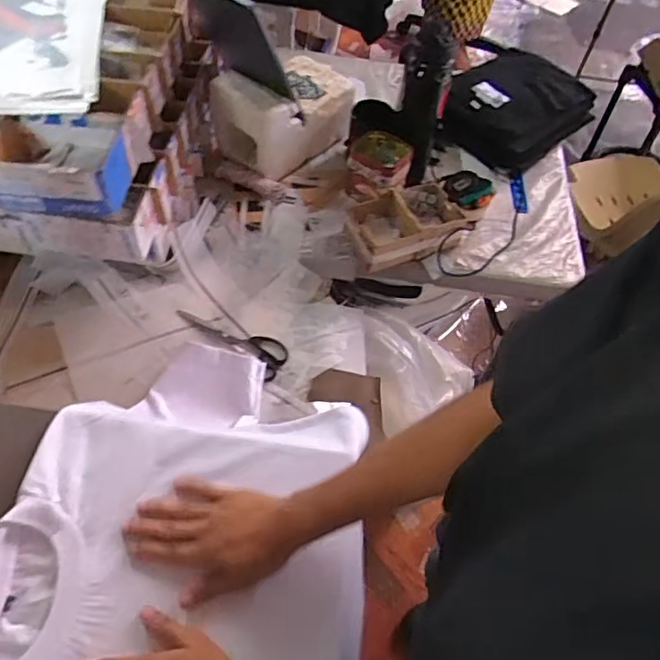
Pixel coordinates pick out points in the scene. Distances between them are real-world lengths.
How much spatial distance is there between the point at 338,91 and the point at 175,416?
0.636m

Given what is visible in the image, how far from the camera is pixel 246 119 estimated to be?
0.919m

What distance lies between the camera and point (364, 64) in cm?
120.1

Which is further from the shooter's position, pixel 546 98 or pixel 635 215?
pixel 635 215

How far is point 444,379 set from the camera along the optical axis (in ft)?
4.374

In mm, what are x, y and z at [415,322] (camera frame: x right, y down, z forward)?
(238, -20, 1558)

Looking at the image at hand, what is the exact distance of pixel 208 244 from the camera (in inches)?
35.96

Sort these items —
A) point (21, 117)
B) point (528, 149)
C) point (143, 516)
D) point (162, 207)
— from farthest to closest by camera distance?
point (528, 149) > point (162, 207) > point (21, 117) > point (143, 516)

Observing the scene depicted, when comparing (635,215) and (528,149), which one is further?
(635,215)

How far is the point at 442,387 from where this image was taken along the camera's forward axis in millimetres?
1332

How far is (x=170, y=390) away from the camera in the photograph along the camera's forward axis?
771mm

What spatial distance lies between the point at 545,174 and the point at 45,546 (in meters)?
1.016

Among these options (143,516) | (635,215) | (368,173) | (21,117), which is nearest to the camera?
(143,516)

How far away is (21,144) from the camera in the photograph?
2.391 ft

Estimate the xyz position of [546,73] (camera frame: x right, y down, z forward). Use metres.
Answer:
(0.445, -0.527, 1.151)

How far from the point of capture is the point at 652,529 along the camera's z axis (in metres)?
0.875

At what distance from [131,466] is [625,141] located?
2417 mm

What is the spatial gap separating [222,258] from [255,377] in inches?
8.85

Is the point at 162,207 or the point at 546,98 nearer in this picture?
the point at 162,207

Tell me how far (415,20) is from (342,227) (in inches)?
82.66

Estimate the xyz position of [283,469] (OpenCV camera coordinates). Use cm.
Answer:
(-5.1, 15.2, 61.3)

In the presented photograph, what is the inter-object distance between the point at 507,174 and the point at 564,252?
19.9cm

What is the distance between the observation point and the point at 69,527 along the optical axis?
560 millimetres
